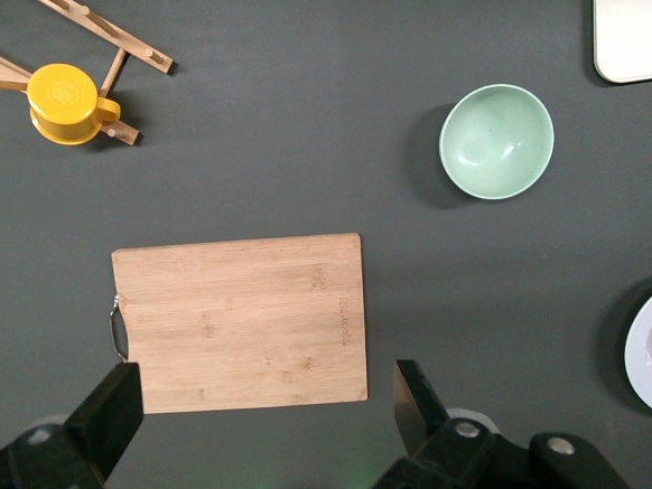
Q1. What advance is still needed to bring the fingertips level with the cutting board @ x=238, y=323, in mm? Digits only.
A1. 424

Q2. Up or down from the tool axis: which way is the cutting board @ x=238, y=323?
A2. down

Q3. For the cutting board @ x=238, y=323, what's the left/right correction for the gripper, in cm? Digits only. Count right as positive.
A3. -7.1

